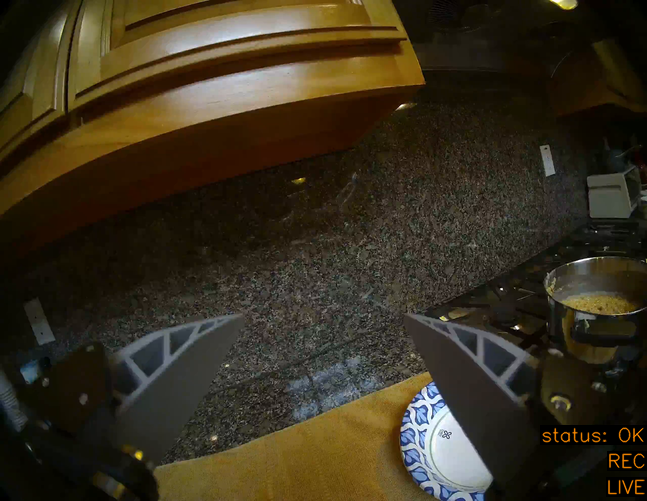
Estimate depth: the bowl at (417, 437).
Approximately 27.2 centimeters

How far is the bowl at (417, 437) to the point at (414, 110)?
Approximately 69.2 centimeters

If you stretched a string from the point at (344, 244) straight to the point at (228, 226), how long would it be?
Approximately 26.4 centimeters

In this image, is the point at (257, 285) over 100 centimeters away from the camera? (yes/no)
No

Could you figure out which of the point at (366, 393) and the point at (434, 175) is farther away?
The point at (434, 175)

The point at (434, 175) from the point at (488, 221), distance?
Approximately 23.2 centimeters

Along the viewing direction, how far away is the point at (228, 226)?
Approximately 51.8 centimeters

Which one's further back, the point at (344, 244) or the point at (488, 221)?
The point at (488, 221)

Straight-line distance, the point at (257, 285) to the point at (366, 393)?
Approximately 31.2 centimeters

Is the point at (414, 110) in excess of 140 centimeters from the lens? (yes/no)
No

